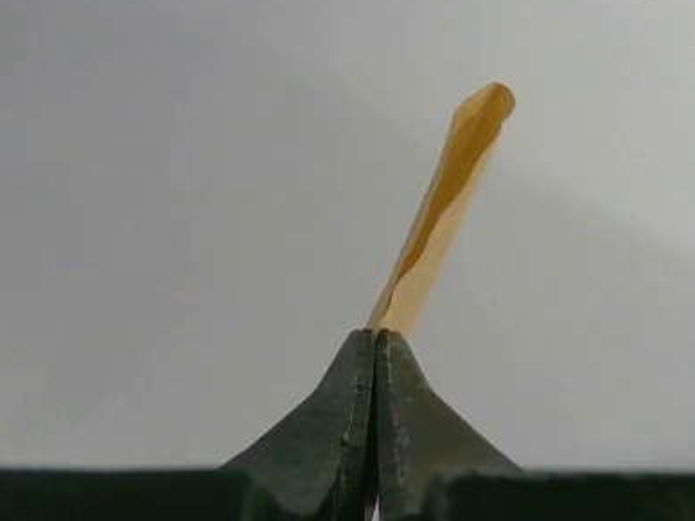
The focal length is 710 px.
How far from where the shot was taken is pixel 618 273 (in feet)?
2.002

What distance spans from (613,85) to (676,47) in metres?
0.060

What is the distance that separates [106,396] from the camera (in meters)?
0.589

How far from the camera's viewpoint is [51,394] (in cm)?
58.1

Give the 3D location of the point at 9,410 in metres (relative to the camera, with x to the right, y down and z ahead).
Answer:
(-0.273, 0.121, 0.579)

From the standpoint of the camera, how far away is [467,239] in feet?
1.917

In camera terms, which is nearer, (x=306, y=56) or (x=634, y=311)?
(x=306, y=56)

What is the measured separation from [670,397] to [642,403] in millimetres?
31

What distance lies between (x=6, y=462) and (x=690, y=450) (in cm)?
63.0

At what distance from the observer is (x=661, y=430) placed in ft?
2.194

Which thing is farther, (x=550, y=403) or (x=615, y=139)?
(x=550, y=403)

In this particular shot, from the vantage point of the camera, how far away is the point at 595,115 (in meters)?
0.569

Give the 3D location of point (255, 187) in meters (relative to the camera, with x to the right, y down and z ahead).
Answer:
(-0.072, -0.057, 0.558)

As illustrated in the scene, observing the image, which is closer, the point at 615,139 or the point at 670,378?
the point at 615,139

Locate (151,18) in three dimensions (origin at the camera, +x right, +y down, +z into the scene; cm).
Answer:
(-14.1, -17.5, 51.2)

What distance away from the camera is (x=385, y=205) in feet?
1.892

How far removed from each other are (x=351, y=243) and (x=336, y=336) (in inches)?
3.27

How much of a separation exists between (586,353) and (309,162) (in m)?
0.302

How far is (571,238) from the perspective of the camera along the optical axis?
596mm

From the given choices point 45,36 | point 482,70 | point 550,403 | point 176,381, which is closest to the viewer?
point 45,36

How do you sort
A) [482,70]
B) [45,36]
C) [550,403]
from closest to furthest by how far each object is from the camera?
[45,36]
[482,70]
[550,403]

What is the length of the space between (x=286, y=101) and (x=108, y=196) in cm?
15.4

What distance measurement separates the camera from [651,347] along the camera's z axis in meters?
0.638
